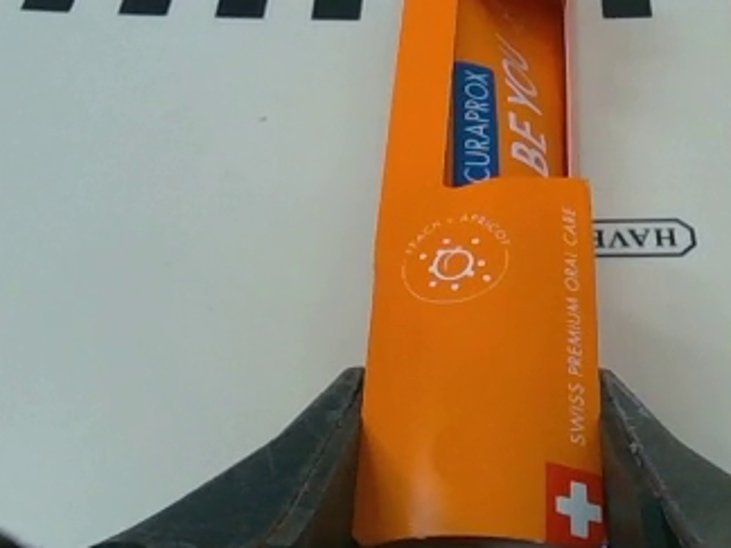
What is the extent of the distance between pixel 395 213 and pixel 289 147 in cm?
7.4

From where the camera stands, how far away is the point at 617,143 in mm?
190

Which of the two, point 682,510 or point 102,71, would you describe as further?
point 102,71

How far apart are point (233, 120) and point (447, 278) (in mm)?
100

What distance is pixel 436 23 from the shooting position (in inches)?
6.17

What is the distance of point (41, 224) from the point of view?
0.631 ft

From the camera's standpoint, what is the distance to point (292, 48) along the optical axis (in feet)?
0.722

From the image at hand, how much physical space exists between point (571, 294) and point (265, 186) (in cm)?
9.2

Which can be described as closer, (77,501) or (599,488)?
(599,488)

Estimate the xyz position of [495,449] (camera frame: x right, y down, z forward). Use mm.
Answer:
(16, 22, 107)

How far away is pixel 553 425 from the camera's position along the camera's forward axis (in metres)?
0.109

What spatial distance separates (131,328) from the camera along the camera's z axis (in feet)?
0.573

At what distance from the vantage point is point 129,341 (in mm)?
173

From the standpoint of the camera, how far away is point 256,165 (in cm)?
19.8

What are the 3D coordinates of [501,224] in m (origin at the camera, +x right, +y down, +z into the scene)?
(0.020, -0.007, 0.126)

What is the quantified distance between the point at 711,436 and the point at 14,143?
0.523 ft

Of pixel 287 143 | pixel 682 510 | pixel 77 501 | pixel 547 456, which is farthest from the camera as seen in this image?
pixel 287 143

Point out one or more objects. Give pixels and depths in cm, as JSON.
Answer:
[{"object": "slim orange cardboard toothpaste carton", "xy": [481, 244], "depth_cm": 12.5}]
